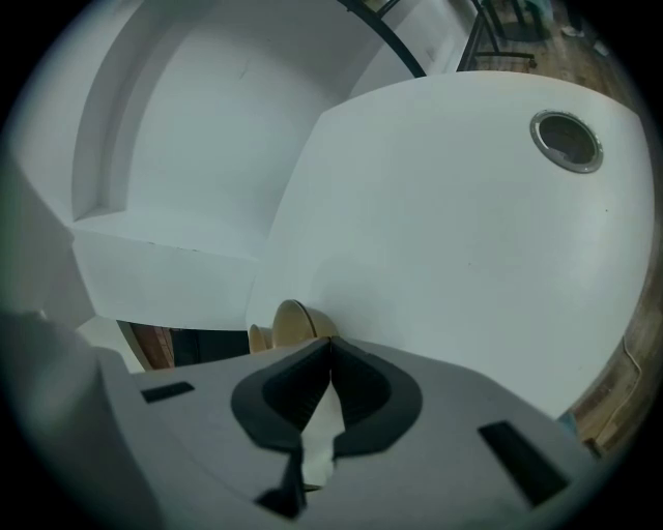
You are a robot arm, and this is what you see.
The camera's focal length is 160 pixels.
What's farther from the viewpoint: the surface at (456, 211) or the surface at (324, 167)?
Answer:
The surface at (324, 167) is the farther one.
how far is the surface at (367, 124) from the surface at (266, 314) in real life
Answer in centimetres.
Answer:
Roughly 45.9 centimeters in a straight line.
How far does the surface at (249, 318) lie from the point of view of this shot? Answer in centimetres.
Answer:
53.4 centimeters or so.
